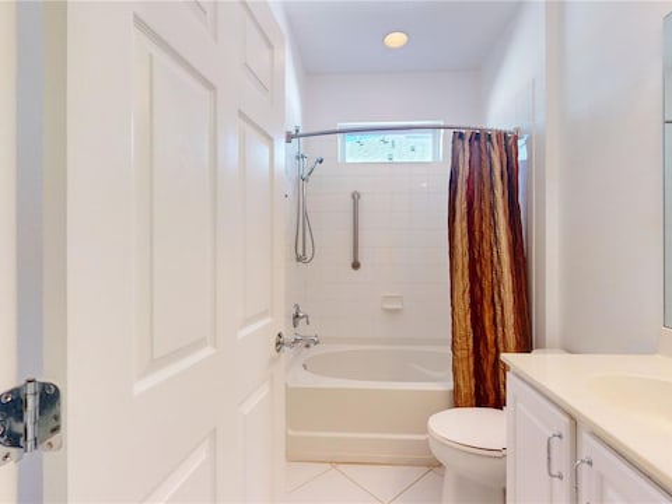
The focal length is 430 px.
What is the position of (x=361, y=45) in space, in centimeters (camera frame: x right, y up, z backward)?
(18, 142, -295)

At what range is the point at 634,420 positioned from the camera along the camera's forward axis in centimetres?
90

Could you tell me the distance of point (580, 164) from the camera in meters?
1.86

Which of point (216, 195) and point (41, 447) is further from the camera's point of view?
point (216, 195)

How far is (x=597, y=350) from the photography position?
1718 mm

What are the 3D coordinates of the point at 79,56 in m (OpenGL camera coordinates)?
(-0.30, 0.23, -0.52)

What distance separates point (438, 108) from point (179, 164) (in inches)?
117

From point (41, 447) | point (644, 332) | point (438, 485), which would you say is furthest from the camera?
point (438, 485)

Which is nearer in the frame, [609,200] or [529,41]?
[609,200]

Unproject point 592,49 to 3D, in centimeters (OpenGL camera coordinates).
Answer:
(107, 84, -176)

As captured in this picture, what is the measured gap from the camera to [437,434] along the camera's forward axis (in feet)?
5.97

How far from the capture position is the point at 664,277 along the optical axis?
4.56 ft

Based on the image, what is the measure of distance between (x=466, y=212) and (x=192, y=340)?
1900 millimetres

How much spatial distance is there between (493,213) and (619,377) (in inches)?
49.8

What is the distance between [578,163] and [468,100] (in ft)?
5.45

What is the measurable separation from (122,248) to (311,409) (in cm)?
199

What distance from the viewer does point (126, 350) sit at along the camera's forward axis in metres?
0.62

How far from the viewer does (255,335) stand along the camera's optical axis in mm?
1170

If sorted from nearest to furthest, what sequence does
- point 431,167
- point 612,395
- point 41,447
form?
point 41,447
point 612,395
point 431,167

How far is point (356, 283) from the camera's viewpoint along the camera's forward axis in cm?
326

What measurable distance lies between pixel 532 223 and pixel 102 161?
2191 millimetres

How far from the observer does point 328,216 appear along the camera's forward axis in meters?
3.31

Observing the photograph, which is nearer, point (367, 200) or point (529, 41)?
point (529, 41)
